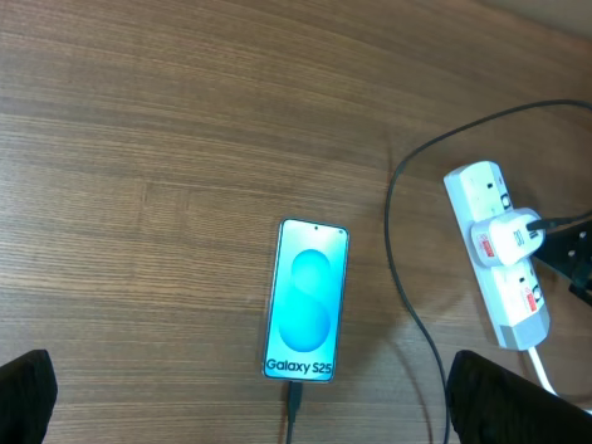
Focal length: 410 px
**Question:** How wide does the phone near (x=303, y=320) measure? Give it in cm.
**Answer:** 6.8 cm

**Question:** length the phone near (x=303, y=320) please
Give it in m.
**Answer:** 0.146 m

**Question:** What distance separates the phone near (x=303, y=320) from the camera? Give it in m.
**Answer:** 0.377 m

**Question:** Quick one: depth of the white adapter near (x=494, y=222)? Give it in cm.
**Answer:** 40.7 cm

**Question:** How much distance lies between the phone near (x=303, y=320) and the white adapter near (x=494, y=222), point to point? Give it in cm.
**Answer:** 21.8 cm

